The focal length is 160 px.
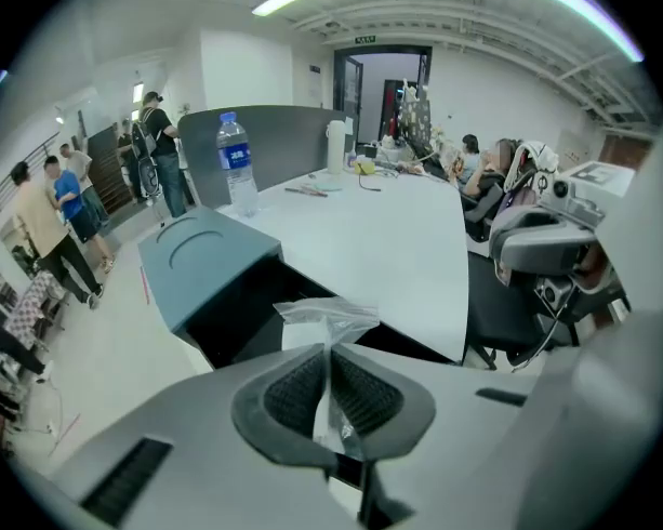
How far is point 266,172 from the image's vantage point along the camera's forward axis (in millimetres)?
452

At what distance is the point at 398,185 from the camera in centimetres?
59.5

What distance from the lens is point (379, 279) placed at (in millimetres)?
250

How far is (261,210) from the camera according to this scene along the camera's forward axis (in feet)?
1.283

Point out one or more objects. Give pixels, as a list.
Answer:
- small package [328,314]

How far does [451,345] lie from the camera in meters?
0.174

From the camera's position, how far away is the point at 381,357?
76 millimetres

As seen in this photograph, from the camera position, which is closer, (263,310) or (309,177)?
(263,310)

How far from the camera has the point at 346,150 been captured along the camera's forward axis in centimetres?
73.0

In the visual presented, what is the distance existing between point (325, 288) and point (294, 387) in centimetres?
11.4

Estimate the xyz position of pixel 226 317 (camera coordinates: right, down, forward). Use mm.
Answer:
(-116, 58, 157)

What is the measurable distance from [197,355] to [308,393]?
0.178m

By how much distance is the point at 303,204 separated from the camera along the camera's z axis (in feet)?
1.370

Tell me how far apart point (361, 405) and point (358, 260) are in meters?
0.227

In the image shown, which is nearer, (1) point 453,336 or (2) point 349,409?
(2) point 349,409

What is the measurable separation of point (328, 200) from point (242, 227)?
0.938ft

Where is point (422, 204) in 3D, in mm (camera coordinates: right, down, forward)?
(294, -195, 475)

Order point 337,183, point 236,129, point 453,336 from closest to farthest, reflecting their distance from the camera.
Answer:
1. point 453,336
2. point 236,129
3. point 337,183
